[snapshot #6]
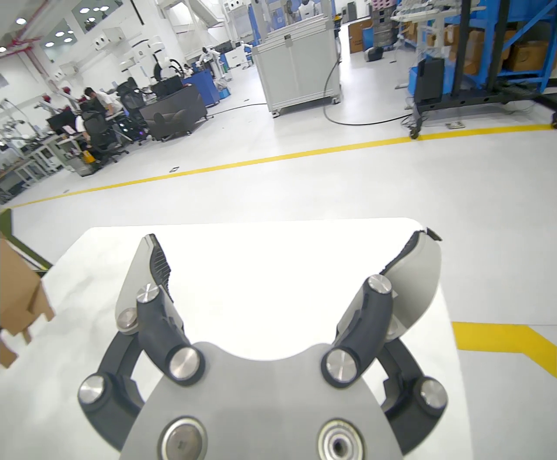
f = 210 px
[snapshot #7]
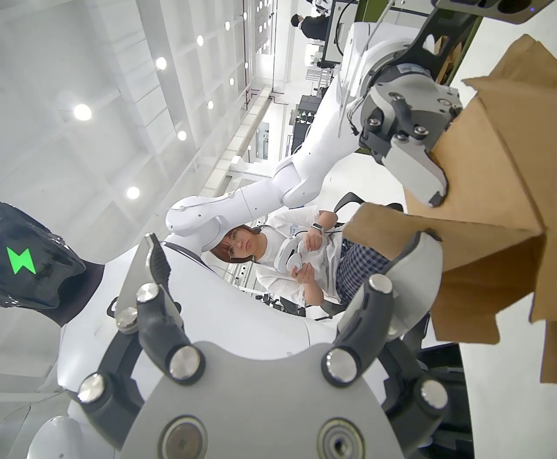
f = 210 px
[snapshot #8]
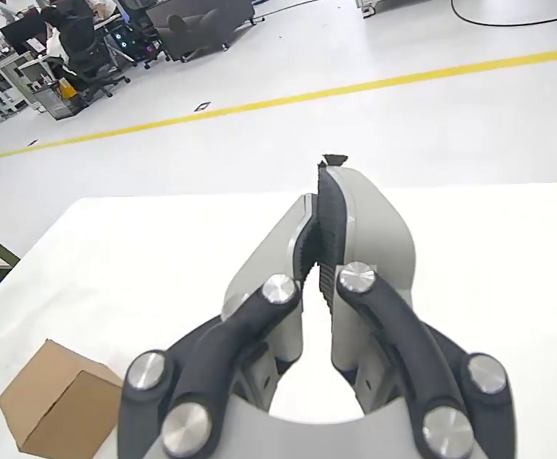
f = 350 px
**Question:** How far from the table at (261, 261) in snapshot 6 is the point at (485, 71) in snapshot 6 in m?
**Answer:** 2.65 m.

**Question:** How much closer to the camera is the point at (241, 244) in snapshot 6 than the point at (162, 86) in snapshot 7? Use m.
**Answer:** 3.76 m.

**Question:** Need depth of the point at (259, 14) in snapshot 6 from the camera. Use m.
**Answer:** 2.45 m.

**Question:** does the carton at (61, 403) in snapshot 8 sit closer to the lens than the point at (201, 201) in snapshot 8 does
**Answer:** Yes.

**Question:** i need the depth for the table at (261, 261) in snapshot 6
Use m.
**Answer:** 0.41 m.

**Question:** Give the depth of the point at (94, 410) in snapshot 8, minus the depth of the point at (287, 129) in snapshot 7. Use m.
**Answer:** -5.88 m.

